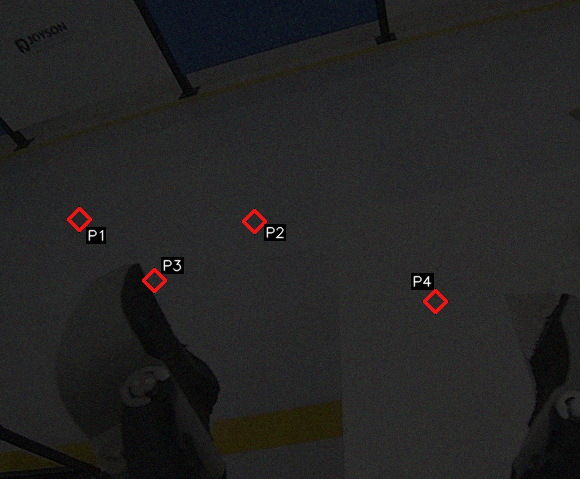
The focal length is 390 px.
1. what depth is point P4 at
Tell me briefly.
About 0.37 m from the camera.
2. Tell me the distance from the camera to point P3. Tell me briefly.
Depth: 1.59 m.
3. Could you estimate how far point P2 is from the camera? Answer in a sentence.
It's 1.66 m away.
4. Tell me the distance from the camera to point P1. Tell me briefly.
2.14 m, roughly.
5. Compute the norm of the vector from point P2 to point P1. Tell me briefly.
1.03 m or so.
